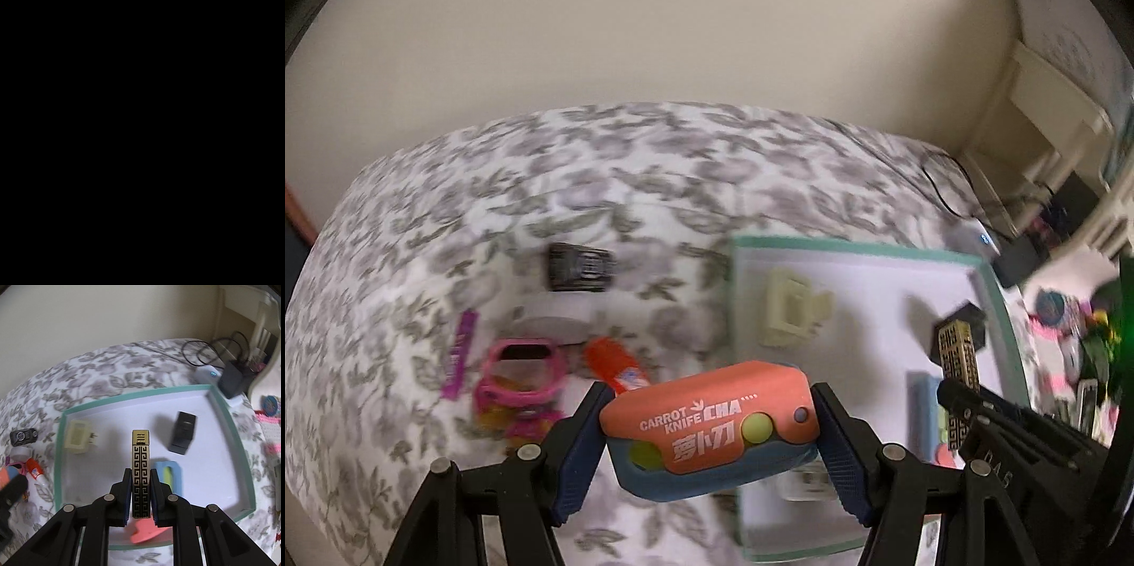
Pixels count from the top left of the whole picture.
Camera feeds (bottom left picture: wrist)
Judging by the image, how wide do you think the black box near (184, 435) is (meters)? Return JSON.
Answer:
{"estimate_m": 0.026}
I want the one farther from the camera, the black box near (184, 435) or the cream clip near (78, 440). Return JSON.
Answer:
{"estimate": "cream clip"}
